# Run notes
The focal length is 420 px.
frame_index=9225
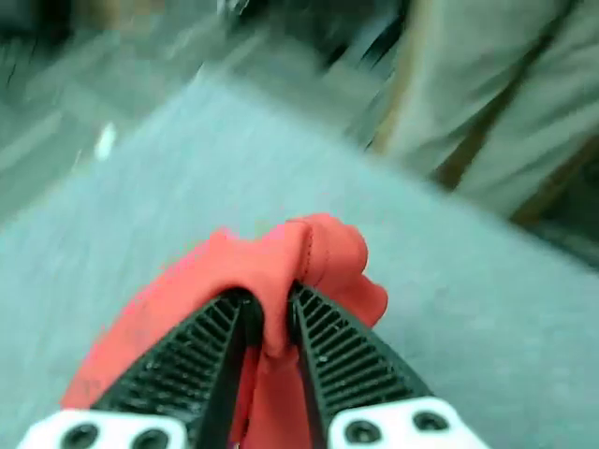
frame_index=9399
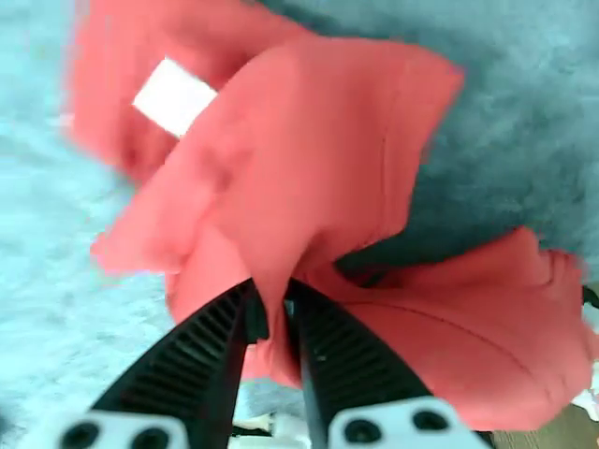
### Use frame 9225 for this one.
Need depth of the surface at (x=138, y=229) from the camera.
From where the picture was taken, the surface at (x=138, y=229) is about 45.8 cm away.

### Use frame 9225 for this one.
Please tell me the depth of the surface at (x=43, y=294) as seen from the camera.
The estimated depth of the surface at (x=43, y=294) from the camera is 42.0 cm.

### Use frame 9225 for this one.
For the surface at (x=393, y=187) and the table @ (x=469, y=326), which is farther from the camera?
Ranking the surface at (x=393, y=187) and the table @ (x=469, y=326) by depth, the farther comes out as the surface at (x=393, y=187).

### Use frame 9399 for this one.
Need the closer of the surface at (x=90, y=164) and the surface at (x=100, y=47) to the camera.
Comparing the surface at (x=90, y=164) and the surface at (x=100, y=47), the smaller distance from the camera belongs to the surface at (x=100, y=47).

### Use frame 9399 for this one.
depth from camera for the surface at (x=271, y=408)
In camera coordinates, the surface at (x=271, y=408) has a depth of 26.7 cm.

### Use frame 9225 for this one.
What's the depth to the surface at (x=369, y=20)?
The surface at (x=369, y=20) appears at a camera distance of 170.3 cm.

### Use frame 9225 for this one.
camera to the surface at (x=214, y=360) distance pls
From where the picture was taken, the surface at (x=214, y=360) is about 9.7 cm away.

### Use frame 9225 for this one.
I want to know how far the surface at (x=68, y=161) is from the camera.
The surface at (x=68, y=161) has a depth from the camera of 135.2 cm.

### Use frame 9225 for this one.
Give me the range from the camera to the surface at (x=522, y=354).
The z-distance from the camera to the surface at (x=522, y=354) is 36.0 cm.

